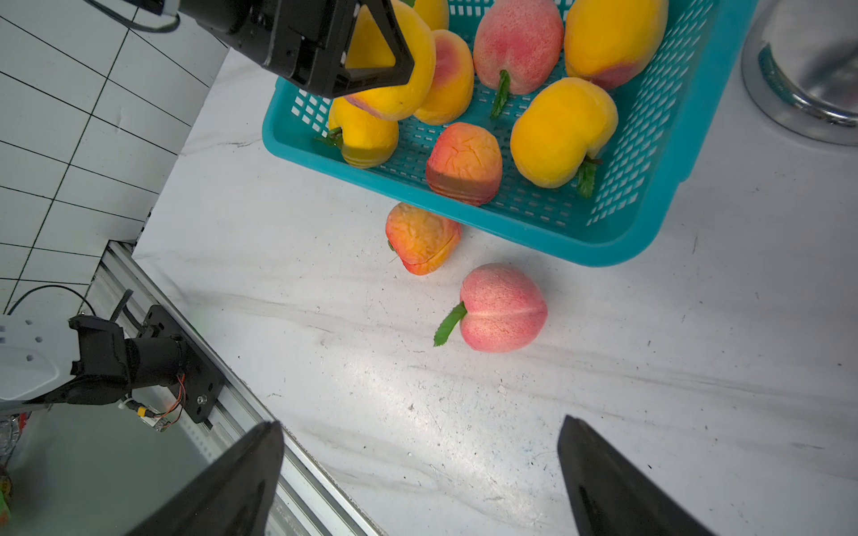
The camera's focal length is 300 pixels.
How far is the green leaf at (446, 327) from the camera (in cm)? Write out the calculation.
Physical size ≈ 4.2 cm
Endpoints: (434, 345), (464, 304)
Apparent size = √((464 − 434)² + (345 − 304)²) = 51 px
Distance from the camera = focal length × physical size ÷ apparent size = 300 × 4.2 ÷ 51 = 24.7 cm
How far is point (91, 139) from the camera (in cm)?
50.0
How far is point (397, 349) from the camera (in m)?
0.330
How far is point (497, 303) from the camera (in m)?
0.236
